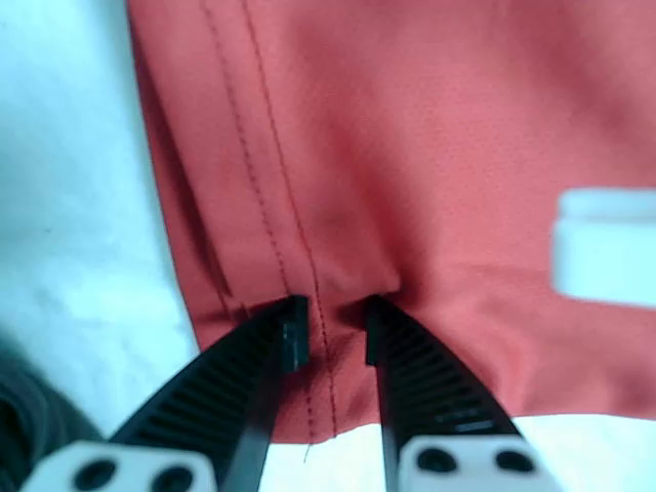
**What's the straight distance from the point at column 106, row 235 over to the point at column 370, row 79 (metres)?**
approximately 0.072 m

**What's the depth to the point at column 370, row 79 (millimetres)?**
approximately 94 mm

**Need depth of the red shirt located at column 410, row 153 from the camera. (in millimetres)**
approximately 103 mm

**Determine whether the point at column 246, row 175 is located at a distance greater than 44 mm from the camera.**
yes

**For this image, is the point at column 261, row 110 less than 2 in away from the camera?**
no

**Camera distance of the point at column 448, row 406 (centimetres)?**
approximately 8.7 cm

